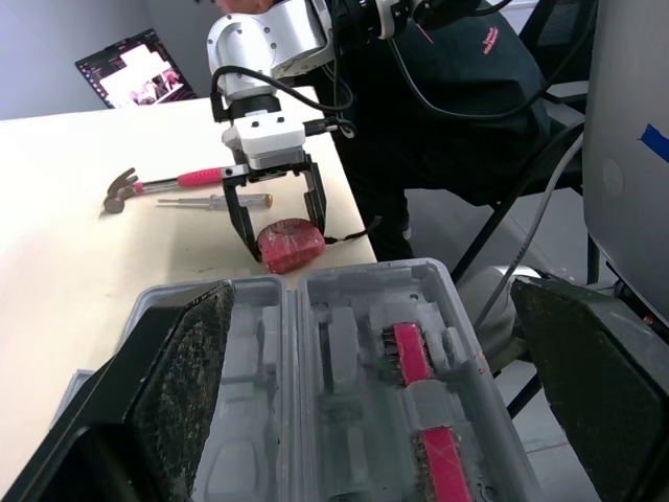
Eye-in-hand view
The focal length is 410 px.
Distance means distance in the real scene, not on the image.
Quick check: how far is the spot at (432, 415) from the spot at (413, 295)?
The 3D distance between the spot at (432, 415) and the spot at (413, 295) comes to 0.10 metres.
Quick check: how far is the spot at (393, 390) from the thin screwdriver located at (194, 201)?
The 3D distance between the spot at (393, 390) and the thin screwdriver located at (194, 201) comes to 0.31 metres.
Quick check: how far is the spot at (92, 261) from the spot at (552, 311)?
The 3D distance between the spot at (92, 261) and the spot at (552, 311) comes to 0.41 metres.
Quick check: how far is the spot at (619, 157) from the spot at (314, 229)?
The 3D distance between the spot at (619, 157) and the spot at (314, 229) comes to 0.23 metres.
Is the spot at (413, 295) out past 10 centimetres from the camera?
yes
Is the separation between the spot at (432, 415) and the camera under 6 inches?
no
